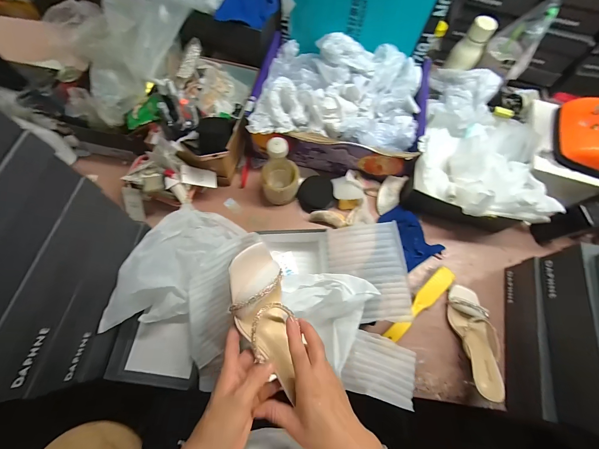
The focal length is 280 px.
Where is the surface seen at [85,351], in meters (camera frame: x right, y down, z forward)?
(-0.366, 0.217, 0.472)

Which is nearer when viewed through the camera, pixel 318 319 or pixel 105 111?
pixel 318 319

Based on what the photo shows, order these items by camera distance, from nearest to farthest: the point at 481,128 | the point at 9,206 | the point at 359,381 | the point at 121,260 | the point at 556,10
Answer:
the point at 9,206 < the point at 359,381 < the point at 121,260 < the point at 556,10 < the point at 481,128

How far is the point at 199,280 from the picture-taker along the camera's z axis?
552 mm

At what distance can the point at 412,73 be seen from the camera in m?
0.660

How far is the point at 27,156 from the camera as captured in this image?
0.316 m

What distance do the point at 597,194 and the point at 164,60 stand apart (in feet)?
3.330

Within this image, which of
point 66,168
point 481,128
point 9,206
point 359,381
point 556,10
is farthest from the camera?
point 481,128

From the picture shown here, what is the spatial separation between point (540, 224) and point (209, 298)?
2.574 ft

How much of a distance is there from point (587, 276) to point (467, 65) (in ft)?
1.748

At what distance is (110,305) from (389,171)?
64.5cm

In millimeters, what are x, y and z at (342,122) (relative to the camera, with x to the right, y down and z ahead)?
(90, -212, 575)

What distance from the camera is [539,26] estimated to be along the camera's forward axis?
58.4cm

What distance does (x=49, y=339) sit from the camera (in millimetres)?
397

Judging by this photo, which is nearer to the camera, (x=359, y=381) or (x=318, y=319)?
(x=359, y=381)

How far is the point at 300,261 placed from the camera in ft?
2.069

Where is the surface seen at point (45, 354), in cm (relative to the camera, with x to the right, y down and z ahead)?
(-36.3, 18.6, 39.6)

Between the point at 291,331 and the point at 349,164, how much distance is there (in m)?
0.453

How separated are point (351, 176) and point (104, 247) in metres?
0.524

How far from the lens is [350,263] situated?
55.5 centimetres

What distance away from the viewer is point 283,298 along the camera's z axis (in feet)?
1.624

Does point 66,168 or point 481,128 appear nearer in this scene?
point 66,168

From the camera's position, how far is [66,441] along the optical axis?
57.4cm
